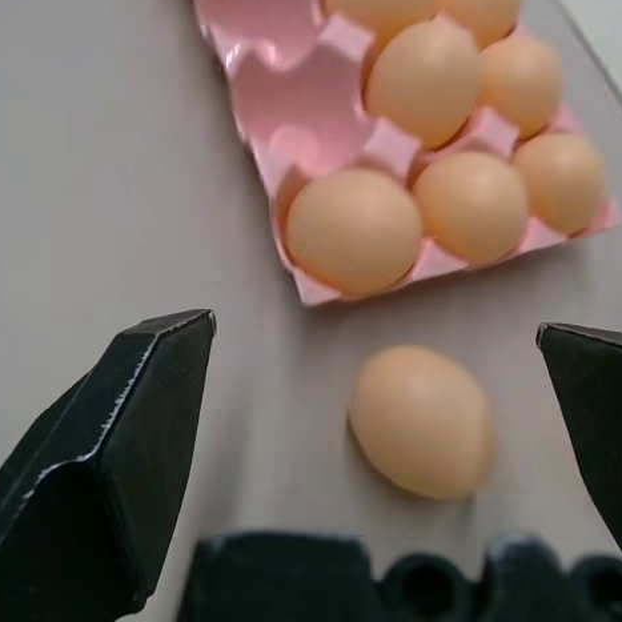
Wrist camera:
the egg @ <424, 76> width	4.0 cm
